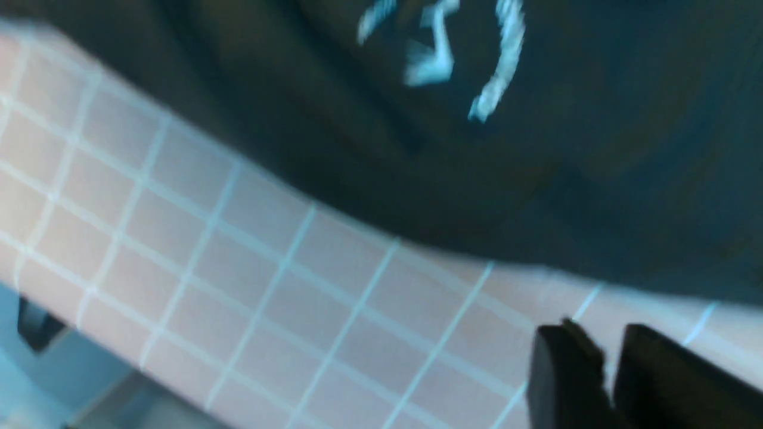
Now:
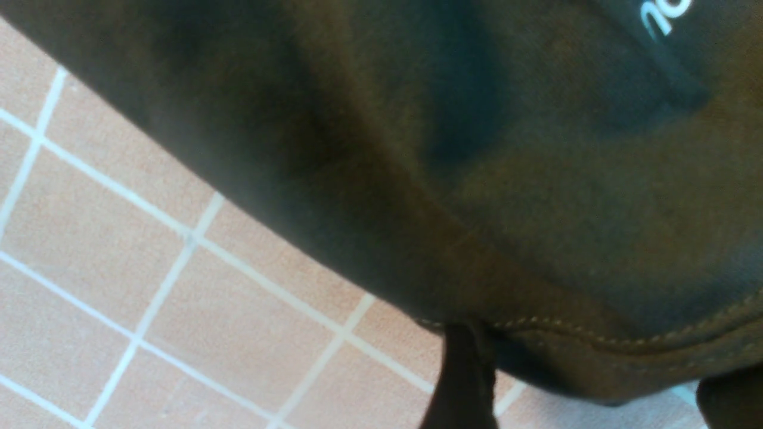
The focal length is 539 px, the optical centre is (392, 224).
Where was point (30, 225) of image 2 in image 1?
[203, 262]
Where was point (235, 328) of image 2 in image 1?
[304, 308]
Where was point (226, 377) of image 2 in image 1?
[300, 337]
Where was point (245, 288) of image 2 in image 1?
[308, 286]
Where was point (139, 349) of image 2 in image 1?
[256, 324]
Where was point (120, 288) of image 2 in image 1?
[246, 291]
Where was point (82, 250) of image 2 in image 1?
[228, 272]
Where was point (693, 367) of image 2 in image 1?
on the gripper
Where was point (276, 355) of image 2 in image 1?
[325, 322]
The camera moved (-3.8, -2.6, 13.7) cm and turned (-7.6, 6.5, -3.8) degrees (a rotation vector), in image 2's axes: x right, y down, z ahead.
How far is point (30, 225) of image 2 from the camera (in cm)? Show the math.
Same point in image 1: (203, 262)
Lens distortion: small
Without the rotation = (203, 262) rotated by (7.6, -6.5, 3.8) degrees = (131, 175)
Shift in x = 131 - 30 = 101 px
Pixels from centre = 131 - 392 = -261 px
Depth = (focal length * move right - pixels from centre * move ahead) / shift = (539 * (-3.8) - (-261) * 13.7) / 101 = (-2048.2 - (-3575.7)) / 101 = 1527.5 / 101 = 15.1 cm
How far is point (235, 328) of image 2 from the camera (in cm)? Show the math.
Same point in image 1: (304, 308)
Lens distortion: small
Without the rotation = (304, 308) rotated by (7.6, -6.5, 3.8) degrees = (238, 229)
Shift in y = 229 - 328 = -99 px
Pixels from centre = 229 - 224 = 5 px
Depth = (focal length * move down - pixels from centre * move ahead) / shift = (539 * (-2.6) - 5 * 13.7) / (-99) = (-1401.4 - 68.5) / (-99) = -1469.9 / (-99) = 14.8 cm
